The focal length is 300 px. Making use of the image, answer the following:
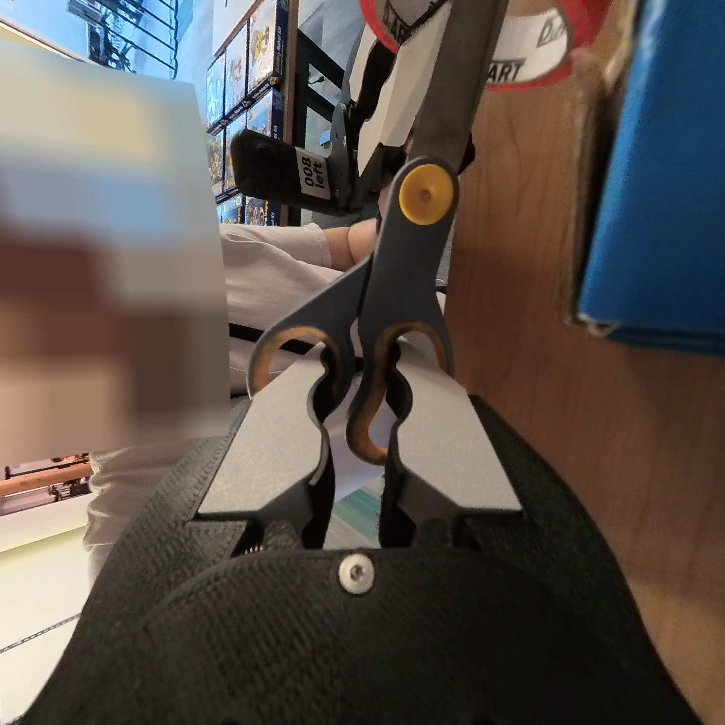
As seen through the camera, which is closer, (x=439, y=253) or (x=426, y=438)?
(x=426, y=438)

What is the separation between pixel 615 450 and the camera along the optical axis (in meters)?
0.237

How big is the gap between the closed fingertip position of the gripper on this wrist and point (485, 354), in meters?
0.194

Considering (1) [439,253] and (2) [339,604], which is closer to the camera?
(2) [339,604]

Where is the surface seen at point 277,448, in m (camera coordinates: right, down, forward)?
(-0.022, 0.022, 0.078)

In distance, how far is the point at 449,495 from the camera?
66 millimetres

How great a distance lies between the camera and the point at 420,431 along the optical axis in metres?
0.082

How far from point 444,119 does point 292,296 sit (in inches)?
13.13

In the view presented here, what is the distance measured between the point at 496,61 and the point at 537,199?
0.479 feet

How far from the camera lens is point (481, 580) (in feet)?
0.162

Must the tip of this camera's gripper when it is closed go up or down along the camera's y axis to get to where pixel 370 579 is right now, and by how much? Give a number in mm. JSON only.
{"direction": "down", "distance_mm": 49}

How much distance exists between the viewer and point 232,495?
0.218 feet

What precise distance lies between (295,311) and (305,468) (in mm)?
60

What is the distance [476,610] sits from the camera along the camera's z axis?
0.046 meters

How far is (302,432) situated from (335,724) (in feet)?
0.175

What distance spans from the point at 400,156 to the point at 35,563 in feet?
17.335

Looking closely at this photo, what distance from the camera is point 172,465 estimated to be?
13.08 inches

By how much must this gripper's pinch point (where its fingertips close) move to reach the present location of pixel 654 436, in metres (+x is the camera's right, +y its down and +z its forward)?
(0.215, 0.067, 0.069)

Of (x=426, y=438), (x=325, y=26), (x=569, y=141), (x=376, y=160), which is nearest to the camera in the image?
(x=426, y=438)

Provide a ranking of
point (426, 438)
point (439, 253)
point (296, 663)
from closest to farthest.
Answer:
1. point (296, 663)
2. point (426, 438)
3. point (439, 253)

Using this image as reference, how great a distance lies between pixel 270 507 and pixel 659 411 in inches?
11.07

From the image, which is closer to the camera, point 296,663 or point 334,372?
point 296,663

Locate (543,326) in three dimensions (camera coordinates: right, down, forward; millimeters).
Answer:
(159, -32, 268)

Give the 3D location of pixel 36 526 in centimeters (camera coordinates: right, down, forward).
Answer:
(-388.7, 195.2, 362.6)

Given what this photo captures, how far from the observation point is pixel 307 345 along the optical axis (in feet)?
1.228

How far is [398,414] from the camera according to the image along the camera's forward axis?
11.0 cm

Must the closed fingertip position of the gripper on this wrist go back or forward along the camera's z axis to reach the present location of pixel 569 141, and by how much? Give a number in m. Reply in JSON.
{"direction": "forward", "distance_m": 0.097}
